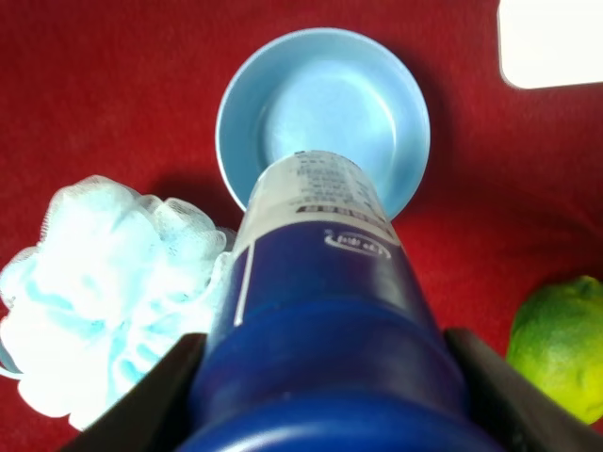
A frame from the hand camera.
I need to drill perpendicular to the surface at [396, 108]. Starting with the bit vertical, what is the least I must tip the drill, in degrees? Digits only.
73
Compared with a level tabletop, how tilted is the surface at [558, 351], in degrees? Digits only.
22
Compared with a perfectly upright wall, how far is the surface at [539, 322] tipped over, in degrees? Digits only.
29
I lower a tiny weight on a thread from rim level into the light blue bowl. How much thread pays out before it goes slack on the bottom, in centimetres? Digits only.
5
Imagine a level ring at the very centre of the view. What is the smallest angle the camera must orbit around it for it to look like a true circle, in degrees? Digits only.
7
